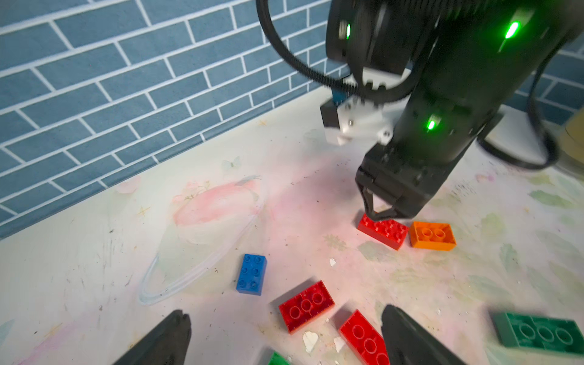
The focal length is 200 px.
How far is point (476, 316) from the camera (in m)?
0.247
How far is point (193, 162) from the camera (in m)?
0.459
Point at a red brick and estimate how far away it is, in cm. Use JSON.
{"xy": [382, 230], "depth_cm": 30.0}
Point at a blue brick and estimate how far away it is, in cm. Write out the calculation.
Location: (252, 273)
Edge pixels: (239, 272), (264, 276)
Size in the image = √((264 − 239)² + (276 − 272)²) = 25 px
Actual size ≈ 3.5 cm
Distance = focal length × actual size ÷ size in the image = 200 × 3.5 ÷ 25 = 28.0 cm
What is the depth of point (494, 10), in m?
0.094
